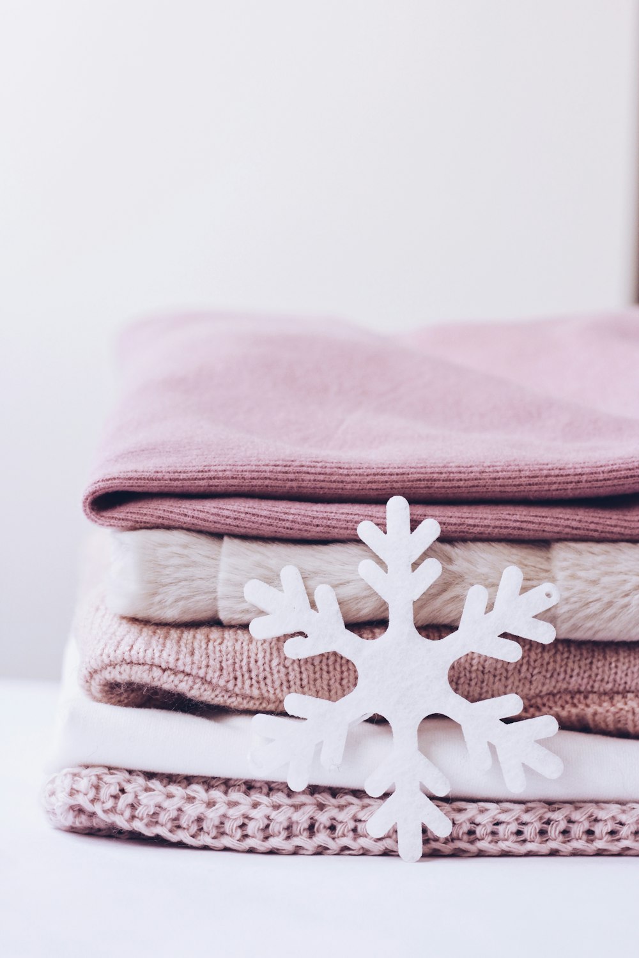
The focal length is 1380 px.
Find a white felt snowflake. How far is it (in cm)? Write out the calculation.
Position in the image: (402, 677)
Opposite edges: (296, 568), (512, 789)
Apparent span = √((512 - 296)² + (789 - 568)²) = 309 px
Real span ≈ 9.7 cm
Distance = focal length · real span / apparent span = 1380 · 9.7 / 309 = 43.3 cm
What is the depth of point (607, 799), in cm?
45.4
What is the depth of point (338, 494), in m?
0.450
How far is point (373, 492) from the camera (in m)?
0.448
